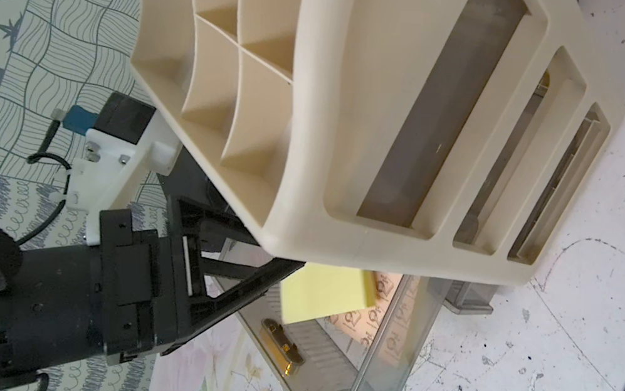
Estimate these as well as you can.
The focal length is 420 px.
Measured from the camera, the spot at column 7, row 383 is 23.8 centimeters away.
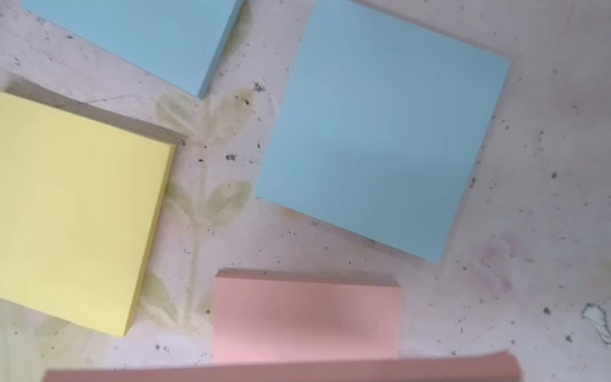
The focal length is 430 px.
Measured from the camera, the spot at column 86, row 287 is 16.5 centimeters away.
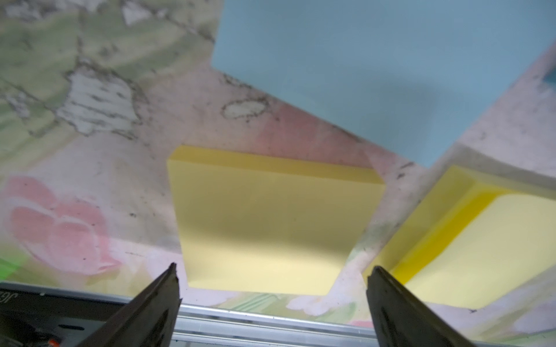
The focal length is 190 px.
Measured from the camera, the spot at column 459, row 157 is 7.7 centimeters away.
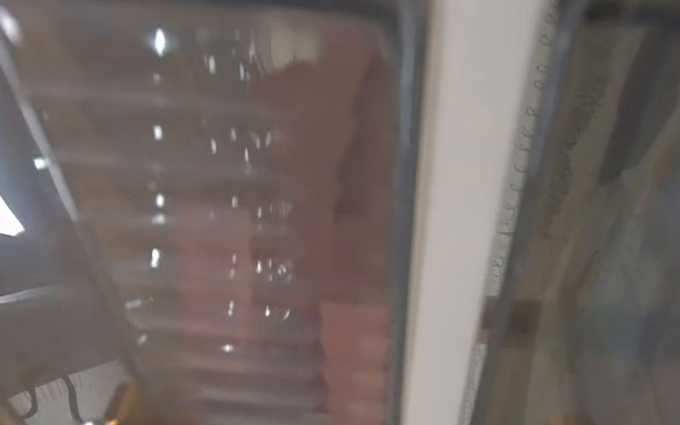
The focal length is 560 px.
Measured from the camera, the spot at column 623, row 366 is 6.4 centimeters away.
